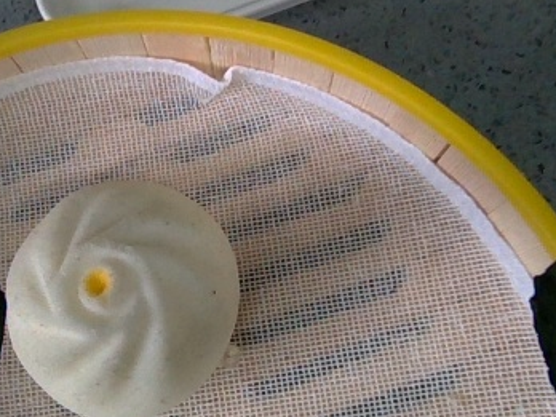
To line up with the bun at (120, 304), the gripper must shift left.
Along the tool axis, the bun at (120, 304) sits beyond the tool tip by 2.8 cm.
